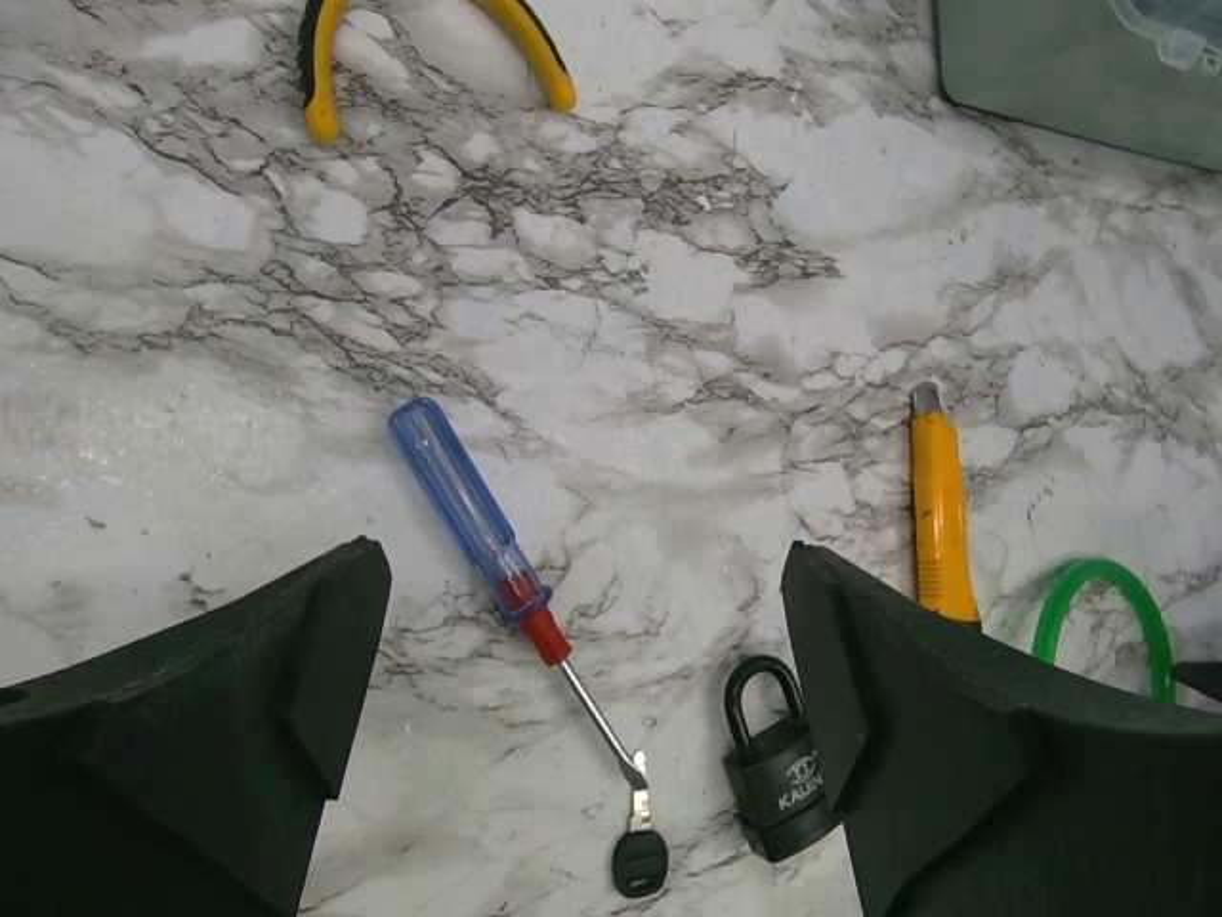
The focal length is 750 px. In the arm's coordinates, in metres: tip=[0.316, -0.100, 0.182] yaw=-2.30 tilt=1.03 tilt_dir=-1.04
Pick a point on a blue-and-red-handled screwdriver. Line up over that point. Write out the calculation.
Blue-and-red-handled screwdriver: at (422, 430)
Where the gripper would land: (411, 546)
Gap right in the picture ≈ 0.000 m
Gap up in the picture ≈ 0.044 m
Picture right, in the arm's axes = (cos(yaw), sin(yaw)) = (cos(-2.30), sin(-2.30)) = (-0.666, -0.746)
Picture up, in the arm's axes = (-sin(yaw), cos(yaw)) = (0.746, -0.666)
Move = gap right × picture right + gap up × picture up = 0.000 × (-0.666, -0.746) + 0.044 × (0.746, -0.666) = (0.033, -0.029) m
New position = tip + move = (0.316, -0.100) + (0.033, -0.029) = (0.349, -0.129) m
Length of the move = √(0.033² + (-0.029)²) = 0.044 m
Lined up before the move (within 0.02 m)? 0.044 ≥ 0.02, so no
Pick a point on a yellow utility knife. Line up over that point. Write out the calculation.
Yellow utility knife: at (940, 495)
Where the gripper would land: (411, 546)
Gap right in the picture ≈ 0.277 m
Gap up in the picture ≈ 0.025 m
Picture right, in the arm's axes = (cos(yaw), sin(yaw)) = (cos(-2.30), sin(-2.30)) = (-0.666, -0.746)
Picture up, in the arm's axes = (-sin(yaw), cos(yaw)) = (0.746, -0.666)
Move = gap right × picture right + gap up × picture up = 0.277 × (-0.666, -0.746) + 0.025 × (0.746, -0.666) = (-0.166, -0.223) m
New position = tip + move = (0.316, -0.100) + (-0.166, -0.223) = (0.150, -0.323) m
Length of the move = √((-0.166)² + (-0.223)²) = 0.278 m
Lined up before the move (within 0.02 m)? 0.278 ≥ 0.02, so no
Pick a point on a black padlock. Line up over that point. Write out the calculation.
Black padlock: at (774, 774)
Where the gripper would land: (411, 546)
Gap right in the picture ≈ 0.162 m
Gap up in the picture ≈ -0.106 m
Picture right, in the arm's axes = (cos(yaw), sin(yaw)) = (cos(-2.30), sin(-2.30)) = (-0.666, -0.746)
Picture up, in the arm's axes = (-sin(yaw), cos(yaw)) = (0.746, -0.666)
Move = gap right × picture right + gap up × picture up = 0.162 × (-0.666, -0.746) + (-0.106) × (0.746, -0.666) = (-0.187, -0.050) m
New position = tip + move = (0.316, -0.100) + (-0.187, -0.050) = (0.129, -0.150) m
Length of the move = √((-0.187)² + (-0.050)²) = 0.194 m
Lined up before the move (within 0.02 m)? 0.194 ≥ 0.02, so no
